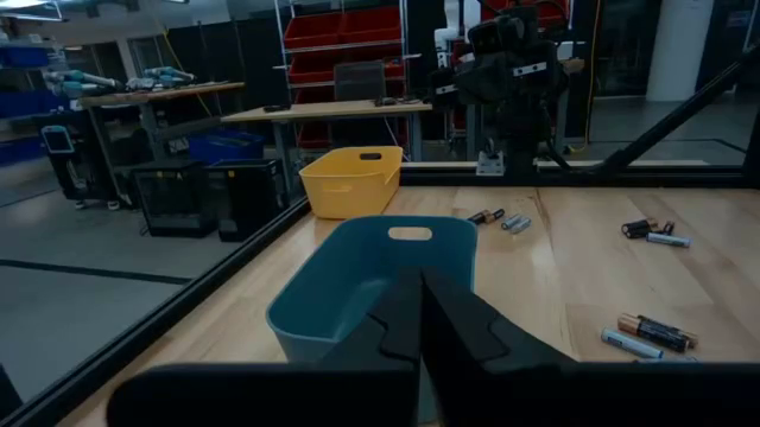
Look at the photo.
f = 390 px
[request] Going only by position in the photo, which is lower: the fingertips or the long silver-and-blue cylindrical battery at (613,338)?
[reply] The long silver-and-blue cylindrical battery at (613,338).
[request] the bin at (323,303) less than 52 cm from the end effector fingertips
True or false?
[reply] True.
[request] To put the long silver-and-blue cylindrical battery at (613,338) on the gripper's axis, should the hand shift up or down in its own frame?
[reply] Down.
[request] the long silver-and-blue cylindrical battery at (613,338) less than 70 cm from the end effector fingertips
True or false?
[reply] True.
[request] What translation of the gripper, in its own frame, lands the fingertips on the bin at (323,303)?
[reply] 6.5 cm to the left / 14.0 cm down / 21.0 cm forward.
